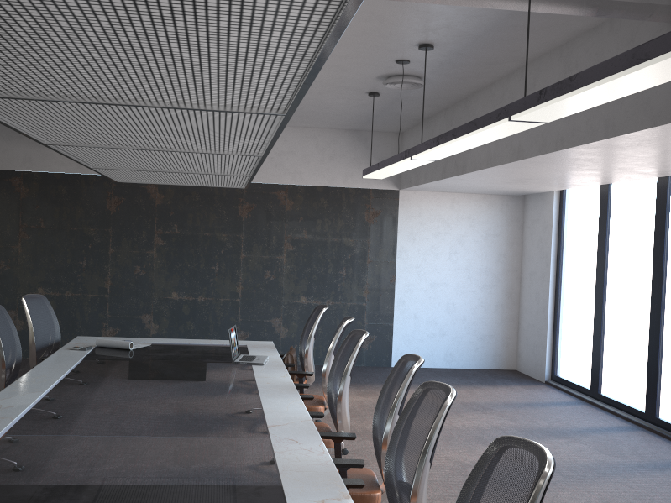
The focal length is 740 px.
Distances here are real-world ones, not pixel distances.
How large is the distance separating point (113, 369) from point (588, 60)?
13.5ft

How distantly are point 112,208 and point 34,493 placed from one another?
7.60m

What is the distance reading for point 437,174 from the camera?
8856mm

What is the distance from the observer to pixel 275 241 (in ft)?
34.2

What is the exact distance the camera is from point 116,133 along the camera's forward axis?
3.94 m

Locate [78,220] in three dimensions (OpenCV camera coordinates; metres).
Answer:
(-3.50, -0.42, 10.01)

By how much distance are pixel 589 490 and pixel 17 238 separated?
7.77 metres

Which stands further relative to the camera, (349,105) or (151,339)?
(349,105)

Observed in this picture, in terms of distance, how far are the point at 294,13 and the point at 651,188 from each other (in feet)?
23.4

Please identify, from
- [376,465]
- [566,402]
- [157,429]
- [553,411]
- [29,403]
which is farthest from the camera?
[566,402]

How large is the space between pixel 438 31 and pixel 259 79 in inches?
132

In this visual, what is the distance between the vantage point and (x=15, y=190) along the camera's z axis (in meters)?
9.88

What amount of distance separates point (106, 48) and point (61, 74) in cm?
47

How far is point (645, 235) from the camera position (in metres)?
8.05

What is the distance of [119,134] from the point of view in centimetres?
401

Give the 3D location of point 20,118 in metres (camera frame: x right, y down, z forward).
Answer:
(-1.53, -0.64, 3.55)

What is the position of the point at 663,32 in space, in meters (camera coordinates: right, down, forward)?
(1.92, -1.29, 4.46)

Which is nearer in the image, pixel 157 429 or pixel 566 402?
pixel 157 429

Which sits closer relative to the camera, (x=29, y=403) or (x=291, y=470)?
(x=291, y=470)

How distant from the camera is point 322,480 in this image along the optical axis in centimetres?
322

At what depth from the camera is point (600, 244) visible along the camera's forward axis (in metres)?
8.93

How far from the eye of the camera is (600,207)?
8.98 metres

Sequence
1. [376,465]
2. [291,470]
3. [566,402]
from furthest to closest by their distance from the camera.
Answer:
1. [566,402]
2. [376,465]
3. [291,470]
